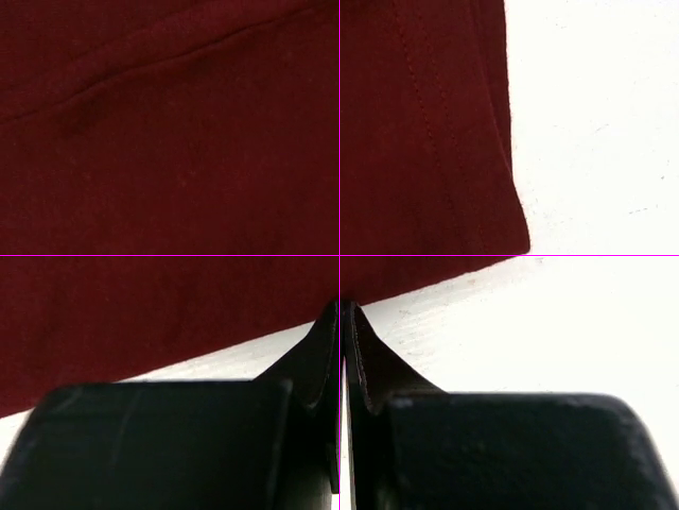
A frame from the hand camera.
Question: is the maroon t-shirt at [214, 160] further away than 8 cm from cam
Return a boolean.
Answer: True

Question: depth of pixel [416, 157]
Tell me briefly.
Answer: Roughly 13.8 cm from the viewpoint.

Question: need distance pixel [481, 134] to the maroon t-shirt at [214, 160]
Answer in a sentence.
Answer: I'd say 8.8 cm.

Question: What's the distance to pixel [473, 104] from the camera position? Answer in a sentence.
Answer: It's roughly 13.3 cm from the lens.

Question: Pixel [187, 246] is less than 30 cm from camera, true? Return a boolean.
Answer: True

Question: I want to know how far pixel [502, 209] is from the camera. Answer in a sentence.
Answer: The camera is 14.5 cm from pixel [502, 209].

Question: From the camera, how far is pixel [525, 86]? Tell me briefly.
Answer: Close to 13.4 cm.

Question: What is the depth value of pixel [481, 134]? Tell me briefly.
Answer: Approximately 13.6 cm.

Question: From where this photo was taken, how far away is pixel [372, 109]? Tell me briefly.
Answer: About 13.1 cm from the camera.

